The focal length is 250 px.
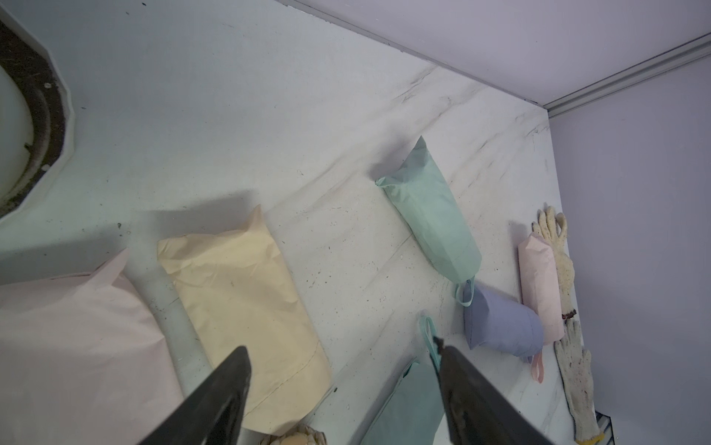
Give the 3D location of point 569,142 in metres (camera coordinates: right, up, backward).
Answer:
(0.558, 0.182, -0.632)

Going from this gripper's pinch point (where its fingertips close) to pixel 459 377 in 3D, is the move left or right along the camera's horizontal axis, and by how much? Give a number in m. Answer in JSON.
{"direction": "right", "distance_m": 0.035}

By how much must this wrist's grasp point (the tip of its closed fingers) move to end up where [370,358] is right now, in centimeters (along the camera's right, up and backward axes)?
(2.3, -9.6, -18.5)

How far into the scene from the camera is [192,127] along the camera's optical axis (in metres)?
0.216

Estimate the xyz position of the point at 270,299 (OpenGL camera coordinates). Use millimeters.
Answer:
(-66, -62, -206)

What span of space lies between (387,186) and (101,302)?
0.862 feet

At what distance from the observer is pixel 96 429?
16.5 cm

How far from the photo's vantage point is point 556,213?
0.583 m

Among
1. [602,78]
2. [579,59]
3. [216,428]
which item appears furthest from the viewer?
[602,78]

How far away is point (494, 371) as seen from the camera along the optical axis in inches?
15.53

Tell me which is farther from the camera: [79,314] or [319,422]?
[319,422]

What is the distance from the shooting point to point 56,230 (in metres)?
0.168

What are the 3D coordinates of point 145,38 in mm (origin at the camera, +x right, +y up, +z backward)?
(-168, 139, -205)

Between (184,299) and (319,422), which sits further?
(319,422)

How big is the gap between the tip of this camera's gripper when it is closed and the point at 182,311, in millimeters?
171

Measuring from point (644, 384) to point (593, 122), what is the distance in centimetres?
55.8

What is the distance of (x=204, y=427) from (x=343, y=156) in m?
0.259

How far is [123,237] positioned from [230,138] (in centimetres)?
11.0

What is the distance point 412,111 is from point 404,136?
0.148 ft

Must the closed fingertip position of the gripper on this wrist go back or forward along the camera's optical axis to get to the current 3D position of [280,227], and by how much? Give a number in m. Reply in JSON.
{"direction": "forward", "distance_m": 0.150}

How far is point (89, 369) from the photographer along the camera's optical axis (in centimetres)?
16.7

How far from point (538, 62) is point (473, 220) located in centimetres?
32.8

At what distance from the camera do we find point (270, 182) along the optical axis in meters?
0.245

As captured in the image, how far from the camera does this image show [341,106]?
29.9 cm

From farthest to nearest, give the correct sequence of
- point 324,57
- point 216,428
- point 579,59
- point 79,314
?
point 579,59
point 324,57
point 79,314
point 216,428

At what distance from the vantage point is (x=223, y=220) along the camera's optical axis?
0.725ft

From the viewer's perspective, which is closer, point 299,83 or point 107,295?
point 107,295
